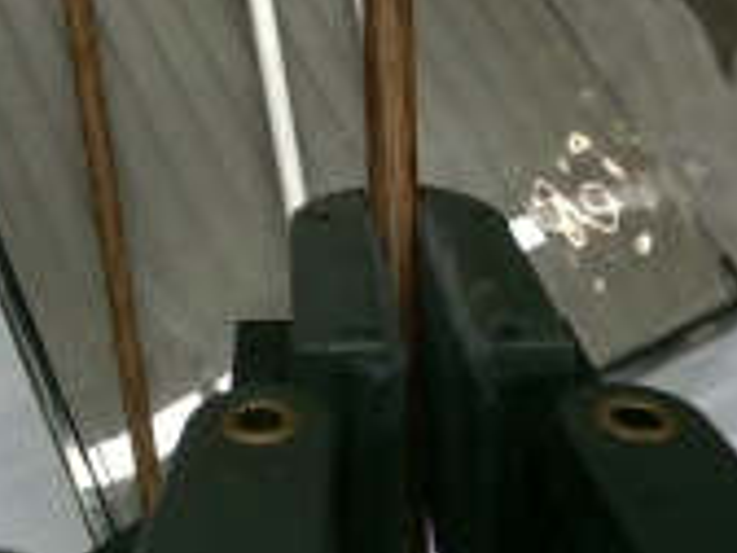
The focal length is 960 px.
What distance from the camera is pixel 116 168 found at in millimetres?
214

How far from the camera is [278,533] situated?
2.37 inches

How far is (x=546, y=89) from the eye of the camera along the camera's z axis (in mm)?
239

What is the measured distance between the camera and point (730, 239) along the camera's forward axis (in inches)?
9.17

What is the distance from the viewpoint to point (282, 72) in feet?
0.74

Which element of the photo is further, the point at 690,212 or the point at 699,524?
the point at 690,212

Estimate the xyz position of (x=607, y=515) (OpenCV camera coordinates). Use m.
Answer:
(0.015, 0.015, 0.063)

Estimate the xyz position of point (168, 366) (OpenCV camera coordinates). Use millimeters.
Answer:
(-42, 19, 200)

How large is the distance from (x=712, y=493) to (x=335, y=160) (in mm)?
167

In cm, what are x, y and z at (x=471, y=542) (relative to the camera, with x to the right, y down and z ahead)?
(0.8, 2.2, 8.0)

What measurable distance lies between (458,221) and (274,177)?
12.6 centimetres

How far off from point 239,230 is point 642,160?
0.10 meters

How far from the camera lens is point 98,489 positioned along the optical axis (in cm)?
19.2

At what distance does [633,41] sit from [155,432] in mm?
154

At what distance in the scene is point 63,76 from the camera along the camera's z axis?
221 mm

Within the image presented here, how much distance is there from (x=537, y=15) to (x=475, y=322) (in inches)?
7.23

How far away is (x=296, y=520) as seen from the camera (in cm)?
6.1

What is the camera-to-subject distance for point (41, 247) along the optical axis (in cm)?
20.5

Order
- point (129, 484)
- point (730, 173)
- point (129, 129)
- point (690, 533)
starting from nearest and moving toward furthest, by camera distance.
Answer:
point (690, 533) < point (129, 484) < point (129, 129) < point (730, 173)

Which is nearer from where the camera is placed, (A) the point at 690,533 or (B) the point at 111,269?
(A) the point at 690,533

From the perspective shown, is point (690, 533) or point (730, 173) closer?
point (690, 533)

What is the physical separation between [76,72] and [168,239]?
47 millimetres

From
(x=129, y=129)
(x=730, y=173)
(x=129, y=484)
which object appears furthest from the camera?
(x=730, y=173)
